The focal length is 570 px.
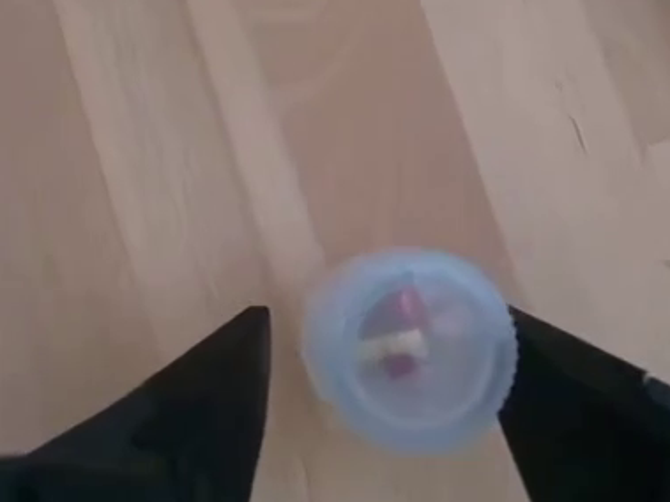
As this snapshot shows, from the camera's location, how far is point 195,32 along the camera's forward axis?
151 millimetres

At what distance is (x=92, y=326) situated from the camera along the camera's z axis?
142 millimetres

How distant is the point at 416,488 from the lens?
0.483ft

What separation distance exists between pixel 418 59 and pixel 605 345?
93mm

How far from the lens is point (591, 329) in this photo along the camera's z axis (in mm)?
156

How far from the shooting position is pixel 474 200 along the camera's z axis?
0.15 metres

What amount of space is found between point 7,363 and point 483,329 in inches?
4.49

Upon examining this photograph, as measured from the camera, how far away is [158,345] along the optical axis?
0.470ft

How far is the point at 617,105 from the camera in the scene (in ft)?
0.53

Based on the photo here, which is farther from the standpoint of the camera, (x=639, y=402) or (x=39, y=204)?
(x=39, y=204)

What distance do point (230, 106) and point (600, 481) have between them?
119 millimetres

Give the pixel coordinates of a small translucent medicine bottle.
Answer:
(407, 354)

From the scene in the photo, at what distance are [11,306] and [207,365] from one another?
86 mm

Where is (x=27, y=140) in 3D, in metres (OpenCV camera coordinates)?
(-0.078, -0.028, 0.144)

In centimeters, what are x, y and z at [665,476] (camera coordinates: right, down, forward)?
(3.6, 2.4, 6.2)

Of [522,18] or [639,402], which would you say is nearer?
[639,402]

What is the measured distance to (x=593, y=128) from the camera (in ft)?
0.53
